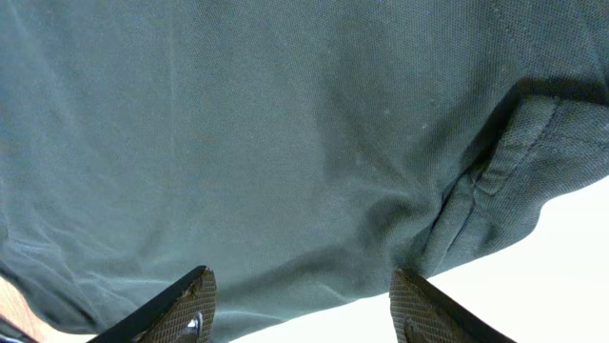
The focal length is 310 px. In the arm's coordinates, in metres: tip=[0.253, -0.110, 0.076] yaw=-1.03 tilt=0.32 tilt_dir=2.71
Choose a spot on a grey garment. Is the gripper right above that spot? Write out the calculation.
Grey garment: at (303, 144)
Going straight down, the gripper lands at: (345, 145)
Gap right in the picture ≈ -0.024 m
Gap up in the picture ≈ -0.003 m
Picture right, in the arm's axes = (cos(yaw), sin(yaw)) = (cos(-1.03), sin(-1.03)) = (0.515, -0.857)
Picture up, in the arm's axes = (-sin(yaw), cos(yaw)) = (0.857, 0.515)
Move = gap right × picture right + gap up × picture up = -0.024 × (0.515, -0.857) + (-0.003) × (0.857, 0.515) = (-0.015, 0.019) m
Target = tip + move = (0.253, -0.110) + (-0.015, 0.019) = (0.238, -0.091) m
Distance to move = √((-0.015)² + 0.019²) = 0.024 m
Lined up (within 0.02 m)? 0.024 ≥ 0.02, so no
